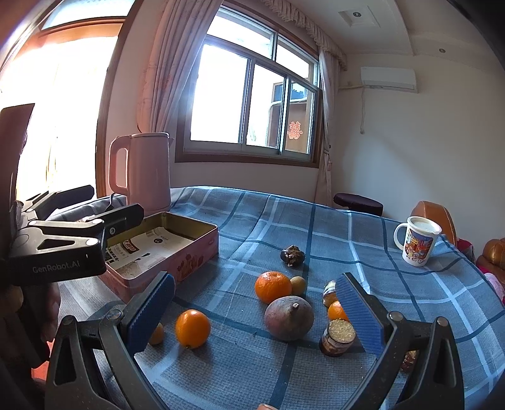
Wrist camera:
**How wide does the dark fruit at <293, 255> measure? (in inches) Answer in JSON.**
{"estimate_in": 1.6}

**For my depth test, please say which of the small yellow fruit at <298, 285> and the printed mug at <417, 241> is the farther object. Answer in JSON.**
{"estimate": "printed mug"}

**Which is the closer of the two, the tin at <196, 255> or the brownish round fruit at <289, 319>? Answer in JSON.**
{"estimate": "brownish round fruit"}

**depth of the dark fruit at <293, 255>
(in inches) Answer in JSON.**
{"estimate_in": 12.4}

